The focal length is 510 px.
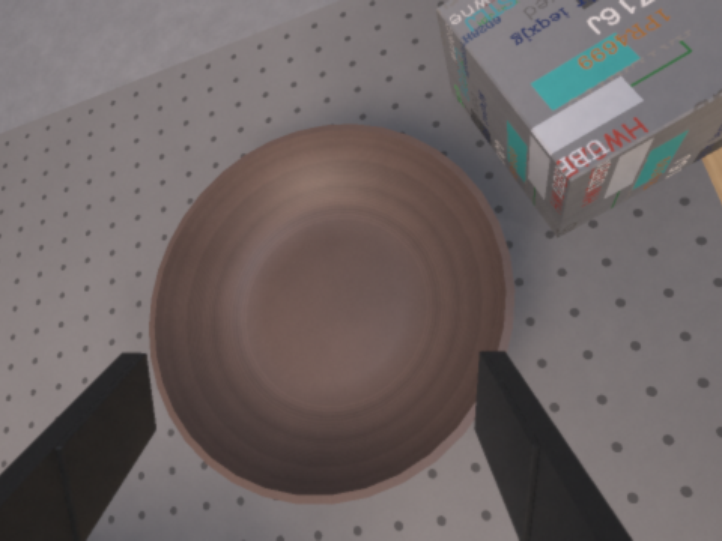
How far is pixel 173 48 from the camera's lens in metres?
1.535

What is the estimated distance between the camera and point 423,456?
0.177 metres

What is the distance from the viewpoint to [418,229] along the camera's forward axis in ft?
0.728

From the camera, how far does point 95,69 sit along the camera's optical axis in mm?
1611

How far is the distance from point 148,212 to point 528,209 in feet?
0.651

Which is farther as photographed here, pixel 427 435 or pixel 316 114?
pixel 316 114

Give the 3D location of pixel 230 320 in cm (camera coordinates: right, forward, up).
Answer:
(-6.1, 23.6, -2.4)

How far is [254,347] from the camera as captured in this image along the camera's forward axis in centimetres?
23.2

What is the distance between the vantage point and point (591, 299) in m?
0.202

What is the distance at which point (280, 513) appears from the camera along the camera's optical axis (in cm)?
21.2

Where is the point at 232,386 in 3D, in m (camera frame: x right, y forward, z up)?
(-0.057, 0.223, -0.052)

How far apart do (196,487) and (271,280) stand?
3.90 inches

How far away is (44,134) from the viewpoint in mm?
320

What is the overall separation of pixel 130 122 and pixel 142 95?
1.9 centimetres

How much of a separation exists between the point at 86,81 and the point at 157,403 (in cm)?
171.2

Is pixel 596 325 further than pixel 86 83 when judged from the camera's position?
No

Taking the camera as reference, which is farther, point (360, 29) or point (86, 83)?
point (86, 83)
